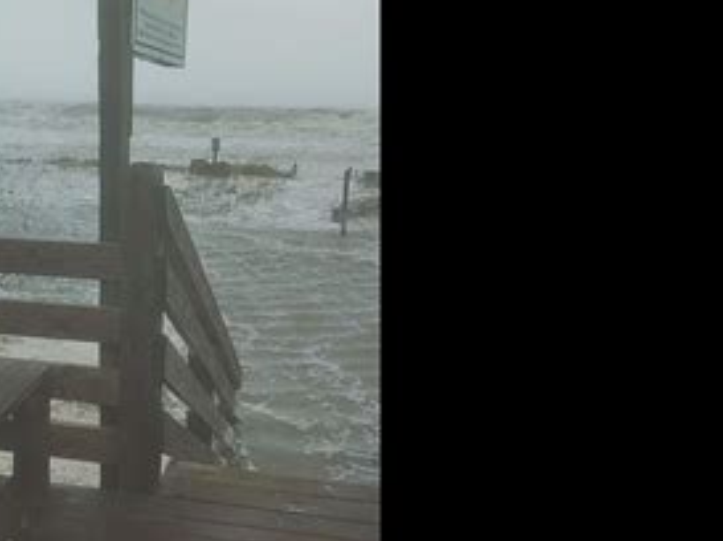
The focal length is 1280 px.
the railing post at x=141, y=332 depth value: 14.0 ft
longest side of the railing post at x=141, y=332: 3.6 ft
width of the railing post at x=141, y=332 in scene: 0.4 ft
